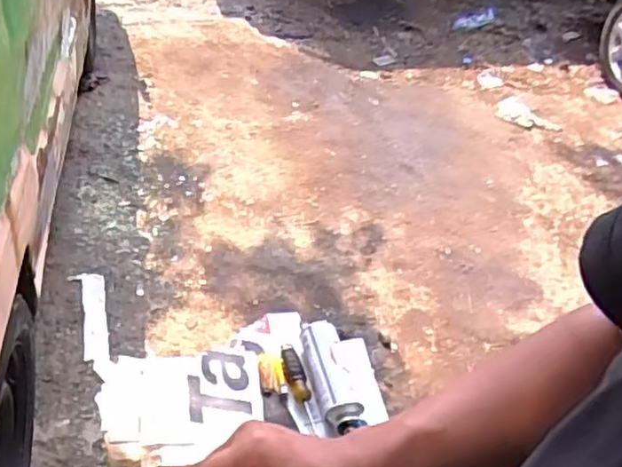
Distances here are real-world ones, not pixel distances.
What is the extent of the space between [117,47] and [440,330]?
5.572 ft

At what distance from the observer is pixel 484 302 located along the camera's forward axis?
6.426ft

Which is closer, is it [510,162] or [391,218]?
[391,218]

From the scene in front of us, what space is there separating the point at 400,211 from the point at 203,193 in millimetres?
629

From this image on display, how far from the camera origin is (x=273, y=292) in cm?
185.0

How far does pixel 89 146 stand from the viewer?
2.170m

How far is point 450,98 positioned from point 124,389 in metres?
2.025

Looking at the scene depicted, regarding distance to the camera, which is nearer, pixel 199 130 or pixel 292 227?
pixel 292 227

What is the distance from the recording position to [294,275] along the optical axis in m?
1.905

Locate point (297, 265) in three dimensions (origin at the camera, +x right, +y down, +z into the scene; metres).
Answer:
(-0.043, 0.090, 1.945)

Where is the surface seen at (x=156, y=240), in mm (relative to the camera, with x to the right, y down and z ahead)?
(-455, 20, 1918)

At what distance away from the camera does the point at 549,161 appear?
247.9cm

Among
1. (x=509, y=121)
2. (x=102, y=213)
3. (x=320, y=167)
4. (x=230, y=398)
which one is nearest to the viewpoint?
(x=230, y=398)

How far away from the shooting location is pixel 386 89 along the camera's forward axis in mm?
2685

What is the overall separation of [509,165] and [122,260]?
4.532ft

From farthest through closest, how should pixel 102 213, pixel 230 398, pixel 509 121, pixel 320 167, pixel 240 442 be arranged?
pixel 509 121 → pixel 320 167 → pixel 102 213 → pixel 230 398 → pixel 240 442

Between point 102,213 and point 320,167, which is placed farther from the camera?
point 320,167

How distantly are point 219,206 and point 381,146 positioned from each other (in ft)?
2.175

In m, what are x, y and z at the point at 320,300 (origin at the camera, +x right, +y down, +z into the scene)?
(0.021, 0.183, 1.860)

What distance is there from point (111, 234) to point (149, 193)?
216mm

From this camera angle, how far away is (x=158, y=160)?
86.20 inches

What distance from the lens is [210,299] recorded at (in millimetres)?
1793

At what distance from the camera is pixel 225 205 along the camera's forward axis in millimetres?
2076
